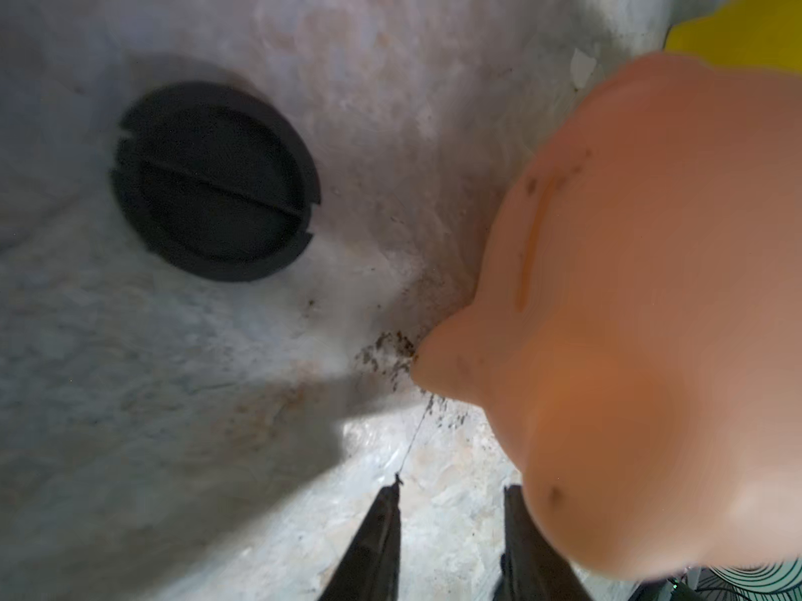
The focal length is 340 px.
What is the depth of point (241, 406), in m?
0.085
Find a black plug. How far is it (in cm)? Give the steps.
Location: (213, 181)
Edges: (198, 275), (234, 88)
Size in the image = sqrt((234 - 198)**2 + (275 - 88)**2) = 190 px
True size ~ 3.6 cm
Depth = focal length * true size / size in the image = 340 * 3.6 / 190 = 6.4 cm
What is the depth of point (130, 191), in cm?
6.0
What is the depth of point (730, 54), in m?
0.158
